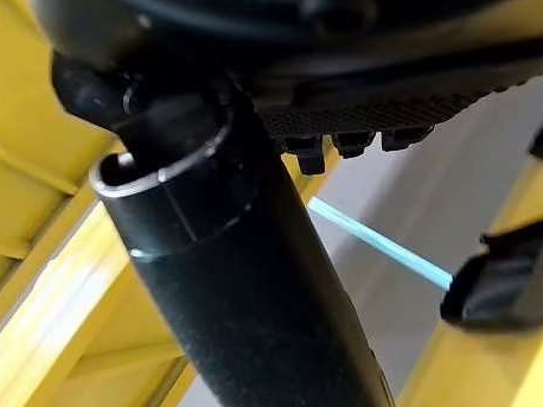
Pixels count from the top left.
1. Estimate how far from the lens point (253,380) is. Answer in inches.
2.7 inches
2. If I'm looking through this camera, how far away is point (254,259) in inches?
2.4 inches
3. How far from the camera would you say point (302,207) is in inches?
2.7 inches
4. Tell me the distance between the camera and point (324,398). Answer in inches.
2.8 inches
5. What depth would a depth sensor at the camera report for point (379,84) in inches?
2.4 inches
